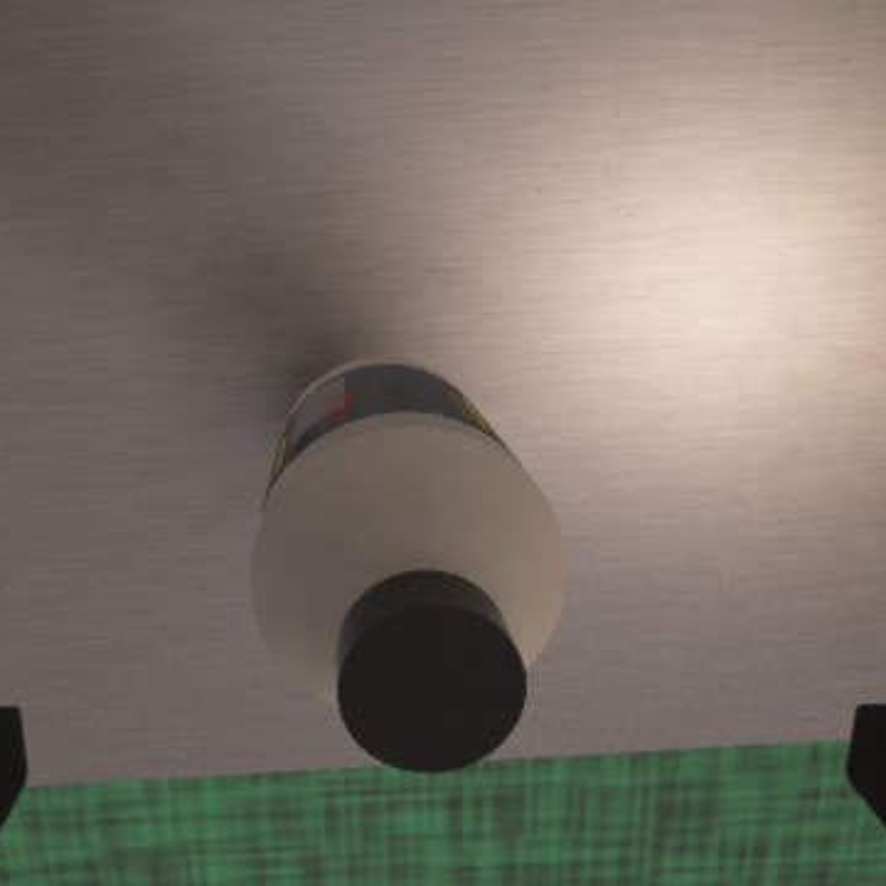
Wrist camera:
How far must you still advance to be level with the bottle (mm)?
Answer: 39
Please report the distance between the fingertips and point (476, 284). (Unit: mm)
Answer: 166
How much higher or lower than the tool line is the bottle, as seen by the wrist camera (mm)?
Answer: 8 up
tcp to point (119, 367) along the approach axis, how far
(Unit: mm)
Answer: 154
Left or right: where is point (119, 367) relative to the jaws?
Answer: left
